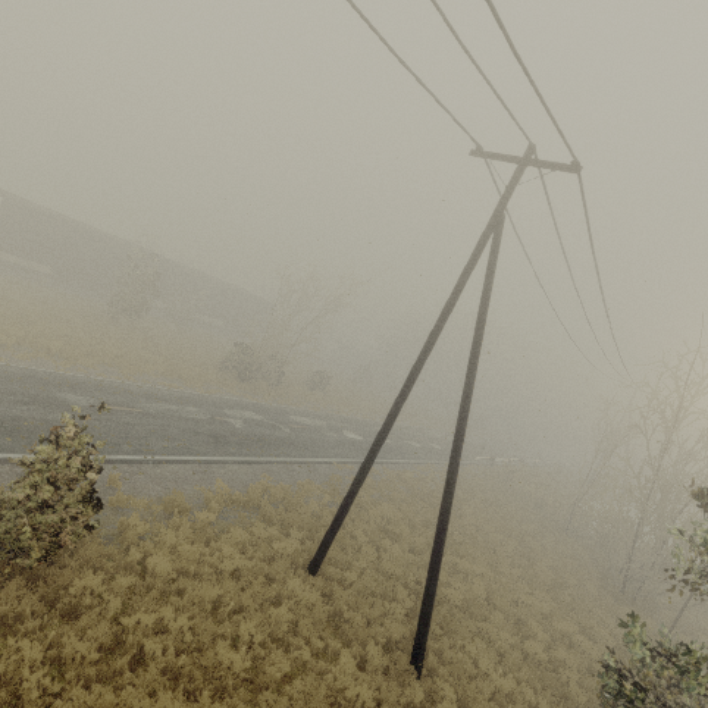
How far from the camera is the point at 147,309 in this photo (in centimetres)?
3430

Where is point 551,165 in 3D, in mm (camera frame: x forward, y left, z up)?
(10707, -4520, 4283)

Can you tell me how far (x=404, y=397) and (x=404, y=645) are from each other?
5.77 metres

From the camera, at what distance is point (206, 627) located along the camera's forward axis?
8829mm

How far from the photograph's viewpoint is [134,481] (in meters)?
13.7

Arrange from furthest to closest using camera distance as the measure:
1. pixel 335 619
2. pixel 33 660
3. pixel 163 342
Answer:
1. pixel 163 342
2. pixel 335 619
3. pixel 33 660

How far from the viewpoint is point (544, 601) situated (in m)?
16.8

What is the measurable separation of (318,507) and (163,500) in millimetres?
5730

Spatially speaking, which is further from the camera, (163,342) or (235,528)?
(163,342)

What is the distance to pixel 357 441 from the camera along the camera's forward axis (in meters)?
28.7

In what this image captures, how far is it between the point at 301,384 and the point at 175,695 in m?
32.4

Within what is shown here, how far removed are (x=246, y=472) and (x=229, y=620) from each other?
7.83 m

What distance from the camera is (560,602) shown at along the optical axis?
58.4ft

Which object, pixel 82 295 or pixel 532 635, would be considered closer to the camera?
pixel 532 635

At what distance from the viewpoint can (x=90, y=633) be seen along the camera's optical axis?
793 cm

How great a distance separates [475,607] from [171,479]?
10062 mm

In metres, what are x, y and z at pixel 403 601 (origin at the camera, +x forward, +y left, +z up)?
(13.21, -1.42, -7.07)

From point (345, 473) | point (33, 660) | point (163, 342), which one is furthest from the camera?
point (163, 342)

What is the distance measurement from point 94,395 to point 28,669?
1284 centimetres

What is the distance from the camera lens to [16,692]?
684 centimetres

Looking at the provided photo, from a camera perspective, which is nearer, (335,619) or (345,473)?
(335,619)

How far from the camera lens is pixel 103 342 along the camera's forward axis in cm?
2723
